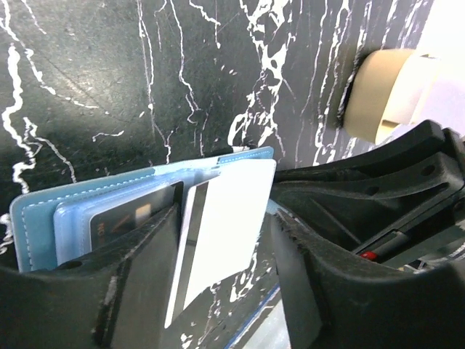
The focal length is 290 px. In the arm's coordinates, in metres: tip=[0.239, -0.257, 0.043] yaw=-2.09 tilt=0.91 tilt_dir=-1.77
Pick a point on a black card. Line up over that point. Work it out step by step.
Black card: pixel (110, 225)
Where the gripper would land: (206, 202)
Gap right in the image ≈ -0.051 m
Gap up in the image ≈ 0.021 m (measured parallel to the ground, though from here the point appears below the landing spot)
Image right, in the arm's axes = (cos(yaw), sin(yaw)) = (cos(-2.09), sin(-2.09)) = (-0.496, -0.868)
Image up, in the arm's axes = (-sin(yaw), cos(yaw)) = (0.868, -0.496)
Move = gap right × image right + gap up × image up = -0.051 × (-0.496, -0.868) + 0.021 × (0.868, -0.496) = (0.044, 0.034) m
Goal = tip + move = (0.239, -0.257) + (0.044, 0.034) = (0.283, -0.223) m
Distance to move = √(0.044² + 0.034²) = 0.056 m
Lined up before the move (within 0.02 m)? 0.056 ≥ 0.02, so no
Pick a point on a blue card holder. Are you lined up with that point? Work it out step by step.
Blue card holder: pixel (33, 210)
Where the gripper would land: (206, 202)
Gap right in the image ≈ -0.071 m
Gap up in the image ≈ 0.037 m (measured parallel to the ground, though from here the point appears below the landing spot)
Image right, in the arm's axes = (cos(yaw), sin(yaw)) = (cos(-2.09), sin(-2.09)) = (-0.496, -0.868)
Image up, in the arm's axes = (-sin(yaw), cos(yaw)) = (0.868, -0.496)
Move = gap right × image right + gap up × image up = -0.071 × (-0.496, -0.868) + 0.037 × (0.868, -0.496) = (0.067, 0.043) m
Goal = tip + move = (0.239, -0.257) + (0.067, 0.043) = (0.306, -0.214) m
Distance to move = √(0.067² + 0.043²) = 0.080 m
Lined up (within 0.02 m)? 0.080 ≥ 0.02, so no
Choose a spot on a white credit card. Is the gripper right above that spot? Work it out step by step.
White credit card: pixel (225, 207)
Where the gripper would land: (206, 202)
Gap right in the image ≈ 0.015 m
Gap up in the image ≈ -0.012 m
Image right, in the arm's axes = (cos(yaw), sin(yaw)) = (cos(-2.09), sin(-2.09)) = (-0.496, -0.868)
Image up, in the arm's axes = (-sin(yaw), cos(yaw)) = (0.868, -0.496)
Move = gap right × image right + gap up × image up = 0.015 × (-0.496, -0.868) + (-0.012) × (0.868, -0.496) = (-0.018, -0.007) m
Goal = tip + move = (0.239, -0.257) + (-0.018, -0.007) = (0.221, -0.264) m
Distance to move = √((-0.018)² + (-0.007)²) = 0.019 m
Lined up (within 0.02 m)? 0.019 < 0.02, so yes
